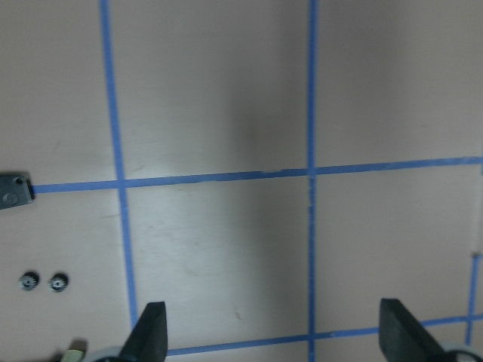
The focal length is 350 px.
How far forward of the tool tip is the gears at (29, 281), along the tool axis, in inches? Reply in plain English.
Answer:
The approach depth from the fingertips to the gears at (29, 281) is about 10.5 inches.
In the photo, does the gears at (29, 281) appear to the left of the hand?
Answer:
Yep
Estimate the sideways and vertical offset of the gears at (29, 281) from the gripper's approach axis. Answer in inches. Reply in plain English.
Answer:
In the gripper's frame, pointing the fingers straight at the gears at (29, 281) calls for a shift of 11.2 inches left and 3.9 inches down.
